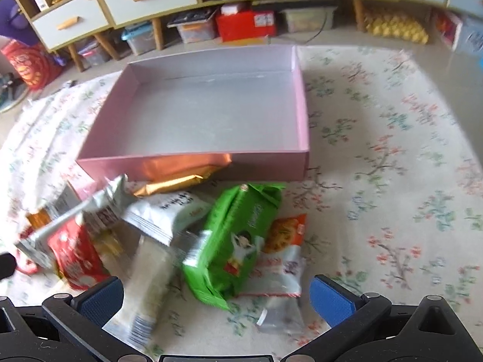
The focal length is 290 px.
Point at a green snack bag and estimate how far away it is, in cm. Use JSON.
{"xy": [221, 258], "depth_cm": 20.9}
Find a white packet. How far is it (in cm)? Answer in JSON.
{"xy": [162, 215], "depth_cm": 24.1}
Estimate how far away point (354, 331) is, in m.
0.07
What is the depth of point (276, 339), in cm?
21.4
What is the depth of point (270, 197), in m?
0.23
